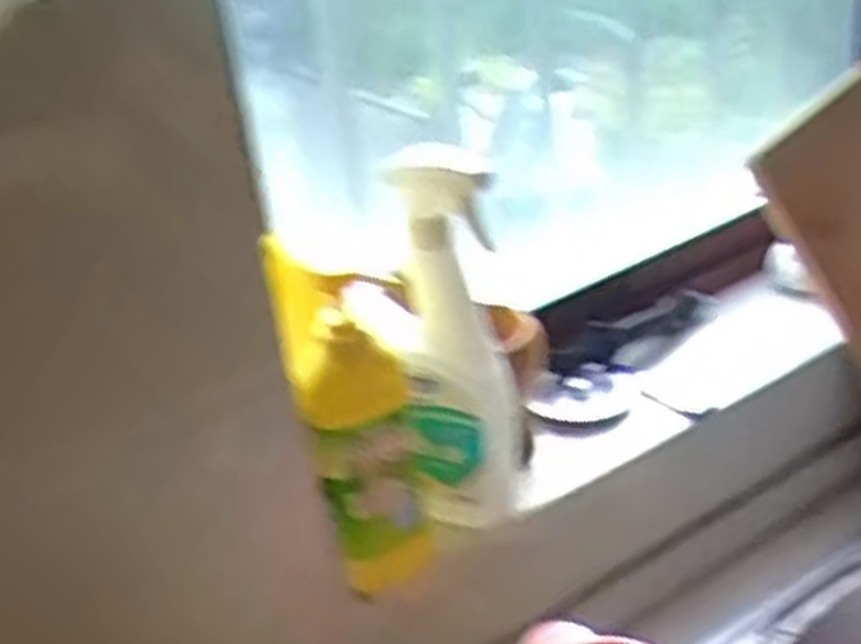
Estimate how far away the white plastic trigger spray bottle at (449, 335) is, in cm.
75.9
